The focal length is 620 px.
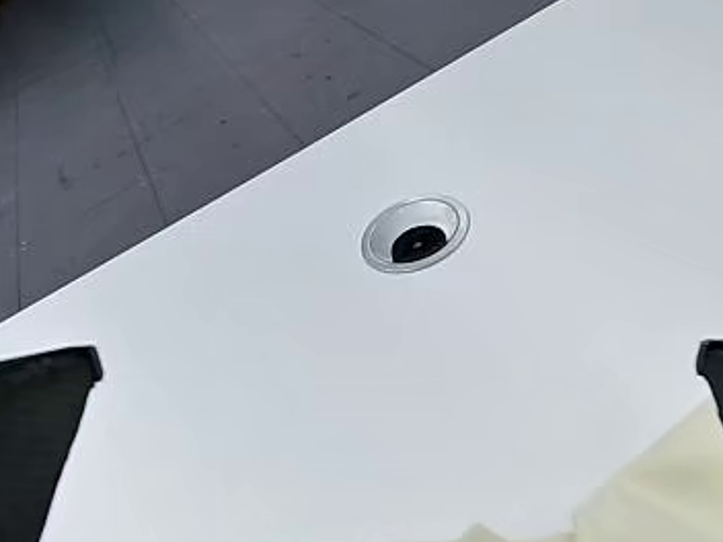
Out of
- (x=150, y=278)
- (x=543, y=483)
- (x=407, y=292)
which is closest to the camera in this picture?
(x=543, y=483)

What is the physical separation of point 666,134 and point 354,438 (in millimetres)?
246

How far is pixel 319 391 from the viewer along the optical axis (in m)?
0.31

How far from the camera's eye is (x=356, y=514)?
0.24m

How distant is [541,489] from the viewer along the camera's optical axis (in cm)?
21.4

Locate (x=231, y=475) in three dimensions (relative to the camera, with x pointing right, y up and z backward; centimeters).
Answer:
(-6.0, -9.4, -28.7)

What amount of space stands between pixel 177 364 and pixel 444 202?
0.18 metres

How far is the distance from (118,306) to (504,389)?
28.6cm

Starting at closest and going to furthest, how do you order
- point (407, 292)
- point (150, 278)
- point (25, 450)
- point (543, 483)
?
1. point (25, 450)
2. point (543, 483)
3. point (407, 292)
4. point (150, 278)

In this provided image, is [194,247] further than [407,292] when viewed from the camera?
Yes

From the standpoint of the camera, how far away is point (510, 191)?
0.37 m

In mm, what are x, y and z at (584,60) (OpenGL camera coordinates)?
(156, 146, -440)

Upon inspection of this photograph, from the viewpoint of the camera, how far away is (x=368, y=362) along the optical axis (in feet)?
1.01

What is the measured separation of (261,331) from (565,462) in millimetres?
198

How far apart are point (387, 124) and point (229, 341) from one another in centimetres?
21.3

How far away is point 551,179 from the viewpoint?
0.36 m

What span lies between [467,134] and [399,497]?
270mm

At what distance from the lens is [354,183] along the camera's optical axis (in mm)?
440

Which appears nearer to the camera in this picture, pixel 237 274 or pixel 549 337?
pixel 549 337

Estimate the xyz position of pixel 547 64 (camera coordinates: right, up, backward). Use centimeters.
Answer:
(13.4, 14.7, -45.4)

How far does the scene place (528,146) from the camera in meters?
0.39

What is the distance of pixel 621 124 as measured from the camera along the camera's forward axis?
0.37 metres

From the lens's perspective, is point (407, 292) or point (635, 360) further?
point (407, 292)
